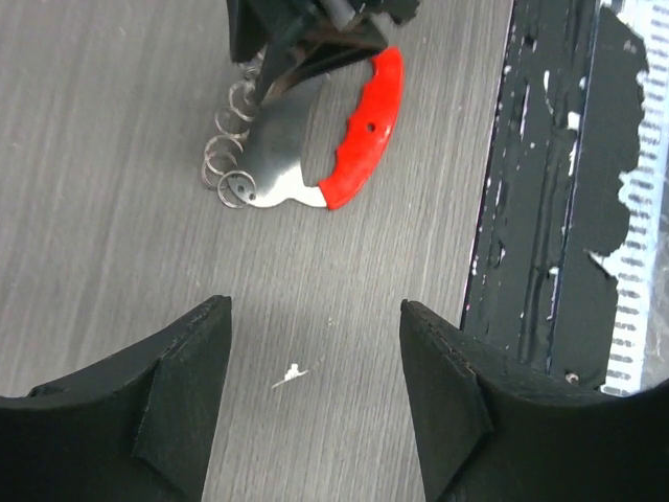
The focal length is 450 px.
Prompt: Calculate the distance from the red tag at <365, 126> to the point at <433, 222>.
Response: 76 mm

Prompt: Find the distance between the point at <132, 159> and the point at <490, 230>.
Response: 233 mm

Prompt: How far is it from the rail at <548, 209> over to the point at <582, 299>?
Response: 63 mm

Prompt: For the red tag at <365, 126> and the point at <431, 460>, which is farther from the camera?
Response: the red tag at <365, 126>

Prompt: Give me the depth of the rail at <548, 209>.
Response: 307 mm

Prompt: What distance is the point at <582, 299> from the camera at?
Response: 301 mm

